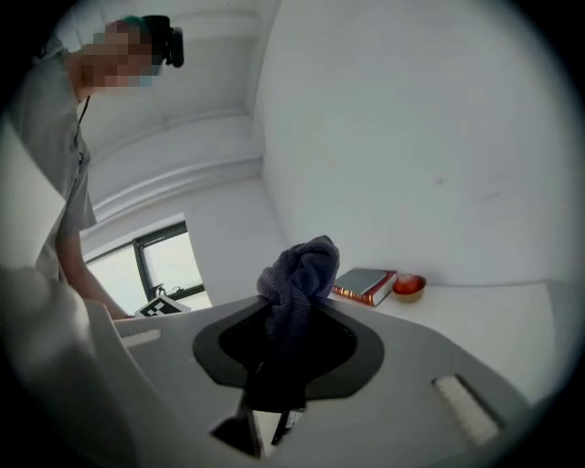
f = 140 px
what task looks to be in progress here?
The gripper seems to be picking up or moving a dark bluish cloth.
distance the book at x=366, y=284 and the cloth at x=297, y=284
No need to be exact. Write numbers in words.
fifty-one centimetres
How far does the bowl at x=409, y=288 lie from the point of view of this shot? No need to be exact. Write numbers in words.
thirty-four centimetres
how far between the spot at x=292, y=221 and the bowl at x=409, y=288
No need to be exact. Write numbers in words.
one hundred nine centimetres
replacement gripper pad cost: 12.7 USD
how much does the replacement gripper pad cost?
The replacement gripper pad costs 12.7 USD.
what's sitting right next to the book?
A small bowl with something red in it is next to the book.
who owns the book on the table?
Can't tell from the photo.
